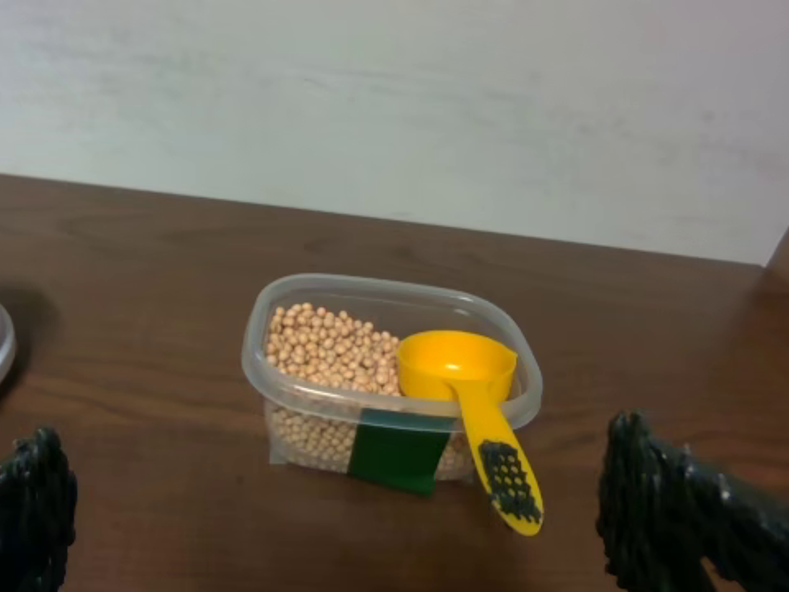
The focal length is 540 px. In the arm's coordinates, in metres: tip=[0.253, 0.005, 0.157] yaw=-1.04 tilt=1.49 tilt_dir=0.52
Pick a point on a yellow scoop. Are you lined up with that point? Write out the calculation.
Yellow scoop: at (456, 364)
Going straight down, the gripper lands: below the image
Error right in the image ≈ 0.086 m
Error up in the image ≈ 0.185 m
Image right, in the arm's axes = (cos(yaw), sin(yaw)) = (cos(-1.04), sin(-1.04)) = (0.506, -0.862)
Image up, in the arm's axes = (-sin(yaw), cos(yaw)) = (0.862, 0.506)
Move = error right × image right + error up × image up = 0.086 × (0.506, -0.862) + 0.185 × (0.862, 0.506) = (0.203, 0.019) m
New position = tip + move = (0.253, 0.005) + (0.203, 0.019) = (0.456, 0.024) m
Length of the move = √(0.203² + 0.019²) = 0.204 m
Lined up (within 0.02 m)? 0.204 ≥ 0.02, so no
